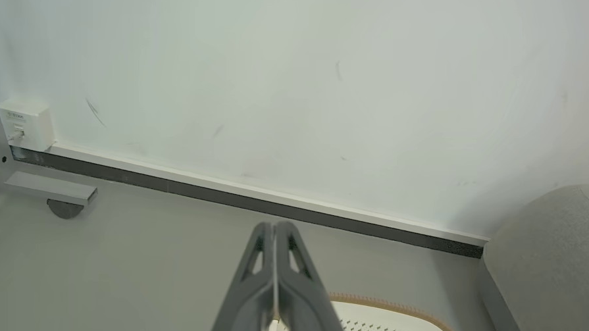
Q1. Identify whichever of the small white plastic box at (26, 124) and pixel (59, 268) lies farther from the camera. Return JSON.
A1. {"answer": "small white plastic box at (26, 124)"}

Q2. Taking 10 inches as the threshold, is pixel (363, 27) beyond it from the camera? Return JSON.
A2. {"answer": true}

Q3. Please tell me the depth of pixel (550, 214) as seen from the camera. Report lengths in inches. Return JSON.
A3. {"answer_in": 23.4}

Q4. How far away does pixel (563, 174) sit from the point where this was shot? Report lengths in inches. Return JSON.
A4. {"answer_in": 29.3}

